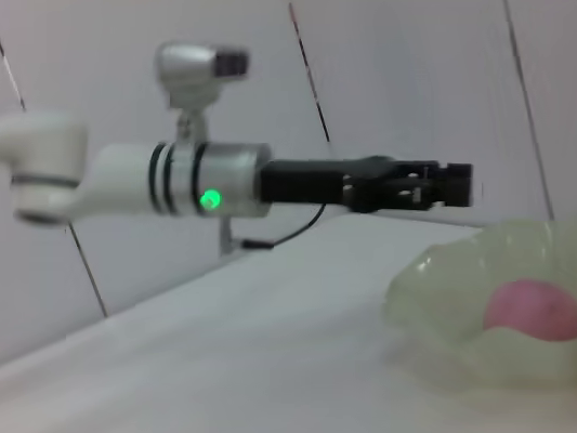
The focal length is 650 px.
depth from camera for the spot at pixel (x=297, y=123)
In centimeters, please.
Its depth is about 99.8 cm.
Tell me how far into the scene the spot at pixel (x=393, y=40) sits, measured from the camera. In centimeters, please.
About 79.7 cm.
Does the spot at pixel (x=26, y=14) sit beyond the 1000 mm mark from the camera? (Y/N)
N
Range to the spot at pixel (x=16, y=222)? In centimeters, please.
Somewhere near 85.8 cm.
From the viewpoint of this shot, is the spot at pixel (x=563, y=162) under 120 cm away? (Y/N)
Y
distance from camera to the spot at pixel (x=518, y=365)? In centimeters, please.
The spot at pixel (x=518, y=365) sits about 41.7 cm away.
